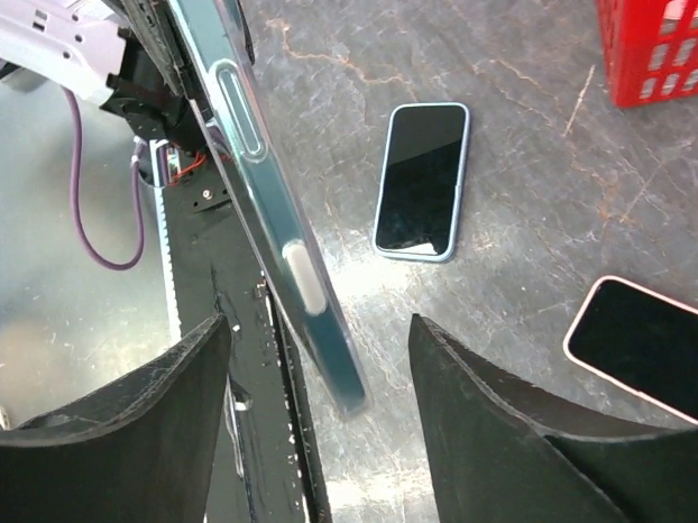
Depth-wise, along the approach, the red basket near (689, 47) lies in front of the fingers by 9.1 inches.
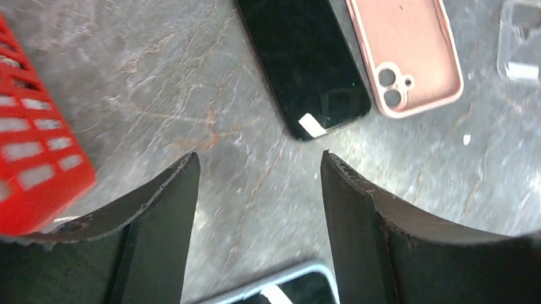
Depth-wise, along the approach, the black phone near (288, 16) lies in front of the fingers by 6.1 inches.
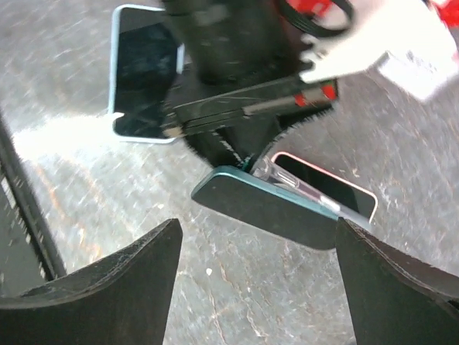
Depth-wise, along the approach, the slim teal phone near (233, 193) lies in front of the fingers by 2.9 inches.
